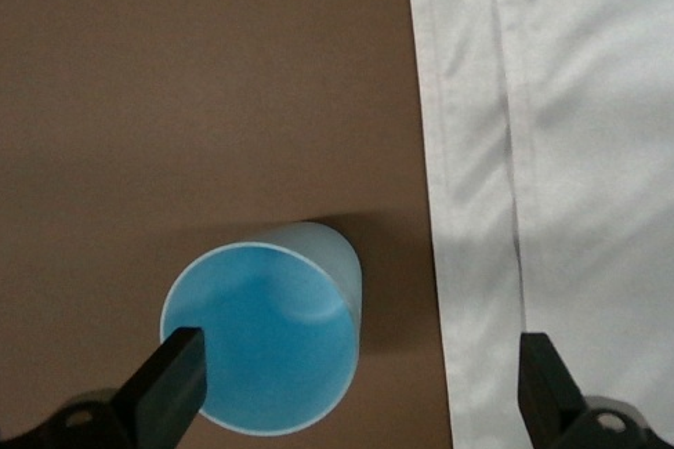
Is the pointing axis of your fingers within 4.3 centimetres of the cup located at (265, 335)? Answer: no
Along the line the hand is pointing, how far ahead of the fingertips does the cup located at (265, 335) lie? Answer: Approximately 0.097 metres.
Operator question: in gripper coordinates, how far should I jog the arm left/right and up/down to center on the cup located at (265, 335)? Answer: 0.054 metres to the left, 0.036 metres down.
